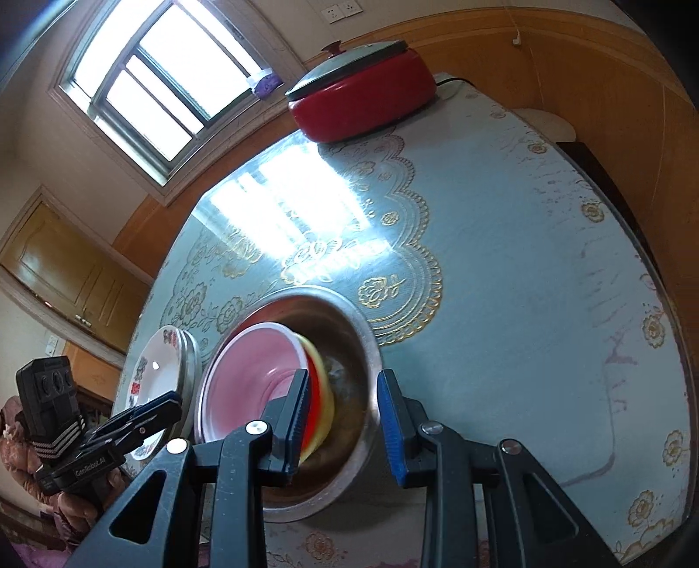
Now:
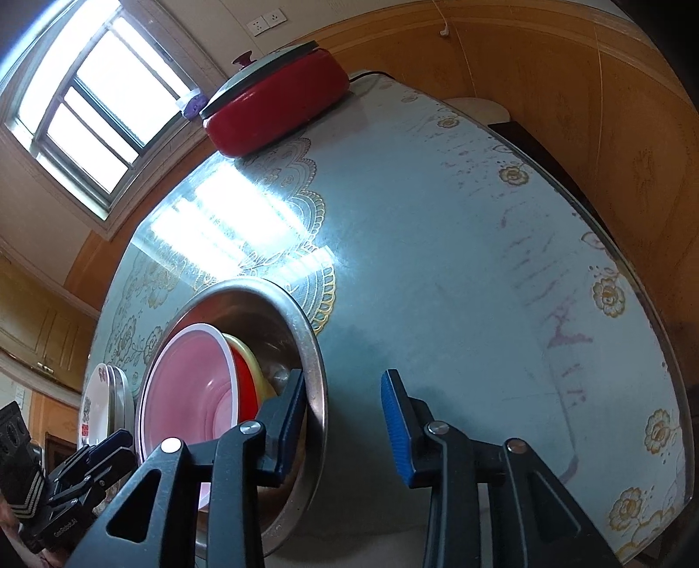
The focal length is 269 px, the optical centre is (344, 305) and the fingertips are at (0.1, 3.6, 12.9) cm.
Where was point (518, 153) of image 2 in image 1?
[597, 191]
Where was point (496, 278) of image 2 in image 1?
[573, 300]
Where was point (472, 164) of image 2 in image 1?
[559, 195]
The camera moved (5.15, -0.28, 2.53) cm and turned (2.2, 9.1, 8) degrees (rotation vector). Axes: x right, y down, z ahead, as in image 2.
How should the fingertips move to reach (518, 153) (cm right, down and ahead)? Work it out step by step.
Match in image 1: (597, 191)
Lens distortion: too large to triangulate
Depth by eye ≈ 18.4 cm
Right of the camera ≈ 16.5 cm
Down from the camera ≈ -14.4 cm
Offset = (right, down, depth) - fingertips = (16.5, -14.4, 18.4) - (0.1, 3.6, 12.9) = (16.4, -18.0, 5.5) cm
If I closed now, would that point be between the fingertips? no
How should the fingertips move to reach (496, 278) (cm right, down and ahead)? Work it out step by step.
Match in image 1: (573, 300)
Lens distortion: too large to triangulate
Depth by eye ≈ 14.9 cm
Right of the camera ≈ 9.5 cm
Down from the camera ≈ -1.7 cm
Offset = (right, down, depth) - fingertips = (9.5, -1.7, 14.9) - (0.1, 3.6, 12.9) = (9.4, -5.3, 2.0) cm
If I closed now, would that point be between the fingertips? no
